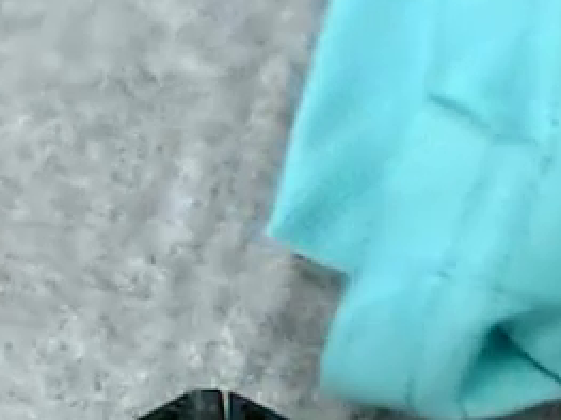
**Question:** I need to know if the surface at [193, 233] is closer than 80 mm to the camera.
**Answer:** no

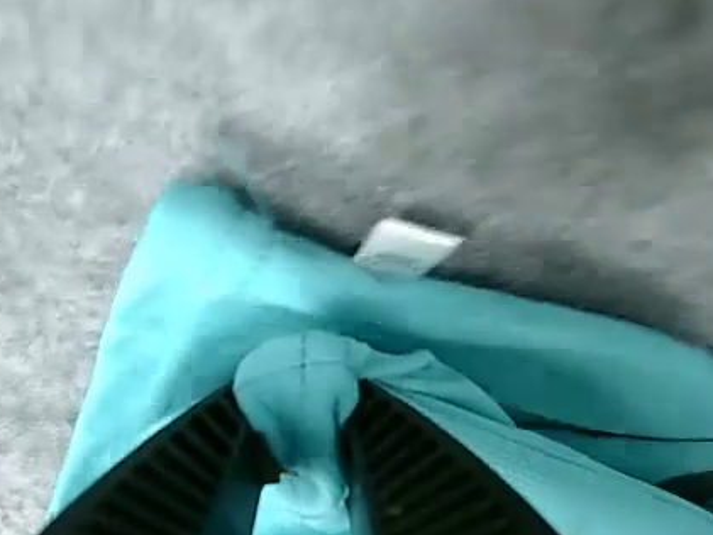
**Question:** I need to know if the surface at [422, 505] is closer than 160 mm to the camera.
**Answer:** yes

